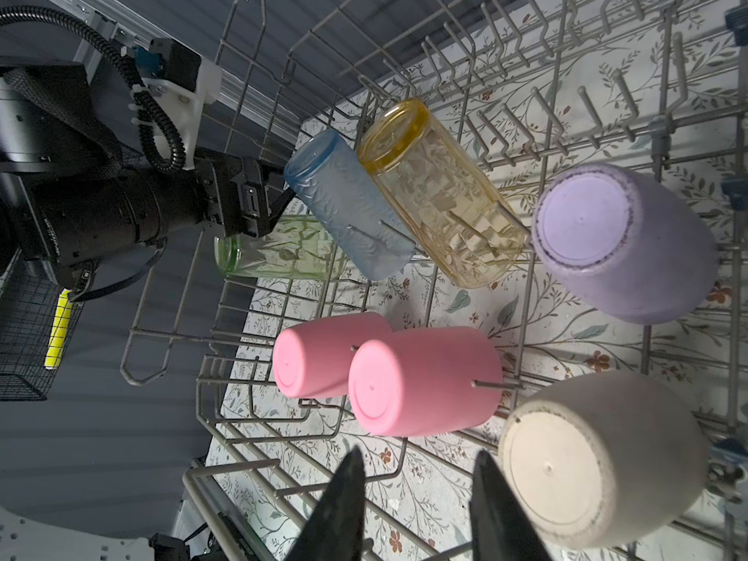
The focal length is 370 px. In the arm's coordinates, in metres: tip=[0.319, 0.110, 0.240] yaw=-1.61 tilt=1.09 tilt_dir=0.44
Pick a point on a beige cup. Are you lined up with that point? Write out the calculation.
Beige cup: pixel (600, 457)
Going straight down, the gripper lands at: (422, 471)
Offset right in the image ≈ 0.018 m
Offset up in the image ≈ 0.003 m
Image right, in the arm's axes = (cos(yaw), sin(yaw)) = (cos(-1.61), sin(-1.61)) = (-0.039, -0.999)
Image up, in the arm's axes = (-sin(yaw), cos(yaw)) = (0.999, -0.039)
Move = offset right × image right + offset up × image up = 0.018 × (-0.039, -0.999) + 0.003 × (0.999, -0.039) = (0.002, -0.018) m
Target = tip + move = (0.319, 0.110) + (0.002, -0.018) = (0.321, 0.092) m
Distance to move = √(0.002² + (-0.018)²) = 0.018 m
Lined up (within 0.02 m)? 0.018 < 0.02, so yes
